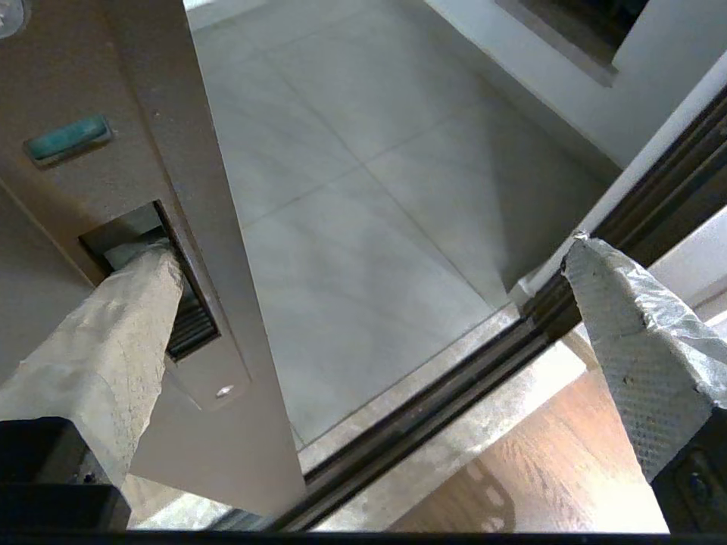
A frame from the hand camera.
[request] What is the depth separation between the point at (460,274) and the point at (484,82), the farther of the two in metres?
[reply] Around 0.38 m
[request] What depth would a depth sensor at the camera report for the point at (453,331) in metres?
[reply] Around 1.36 m
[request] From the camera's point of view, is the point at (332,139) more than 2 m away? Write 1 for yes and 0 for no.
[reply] 0
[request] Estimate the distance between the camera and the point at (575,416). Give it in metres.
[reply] Around 1.23 m
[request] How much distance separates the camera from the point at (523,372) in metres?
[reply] Around 1.28 m
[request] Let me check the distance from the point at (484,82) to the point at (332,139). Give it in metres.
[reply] Around 0.62 m
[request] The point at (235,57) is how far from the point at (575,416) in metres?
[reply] Around 1.63 m
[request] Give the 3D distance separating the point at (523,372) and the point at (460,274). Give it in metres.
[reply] Around 0.33 m
